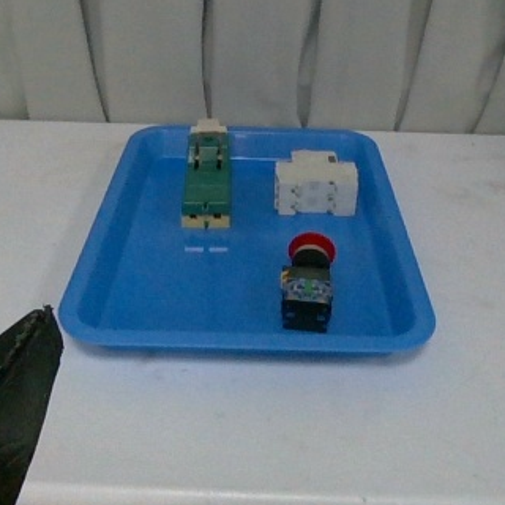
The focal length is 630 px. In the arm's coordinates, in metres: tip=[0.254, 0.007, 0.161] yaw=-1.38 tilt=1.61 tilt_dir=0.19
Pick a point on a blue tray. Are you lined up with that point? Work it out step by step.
Blue tray: at (130, 300)
Spot straight below the gripper: below the picture
Error right in the picture ≈ -0.093 m
Error up in the picture ≈ 0.309 m
Picture right, in the arm's axes = (cos(yaw), sin(yaw)) = (cos(-1.38), sin(-1.38)) = (0.190, -0.982)
Picture up, in the arm's axes = (-sin(yaw), cos(yaw)) = (0.982, 0.190)
Move = error right × picture right + error up × picture up = -0.093 × (0.190, -0.982) + 0.309 × (0.982, 0.190) = (0.286, 0.150) m
Target = tip + move = (0.254, 0.007) + (0.286, 0.150) = (0.540, 0.157) m
Distance to move = √(0.286² + 0.150²) = 0.323 m
Lined up (within 0.02 m)? 0.323 ≥ 0.02, so no
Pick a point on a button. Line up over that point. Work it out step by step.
Button: at (310, 283)
Spot straight below the gripper: below the picture
Error right in the picture ≈ 0.042 m
Error up in the picture ≈ 0.290 m
Picture right, in the arm's axes = (cos(yaw), sin(yaw)) = (cos(-1.38), sin(-1.38)) = (0.190, -0.982)
Picture up, in the arm's axes = (-sin(yaw), cos(yaw)) = (0.982, 0.190)
Move = error right × picture right + error up × picture up = 0.042 × (0.190, -0.982) + 0.290 × (0.982, 0.190) = (0.293, 0.014) m
Target = tip + move = (0.254, 0.007) + (0.293, 0.014) = (0.547, 0.021) m
Distance to move = √(0.293² + 0.014²) = 0.293 m
Already lined up (within 0.02 m)? 0.293 ≥ 0.02, so no
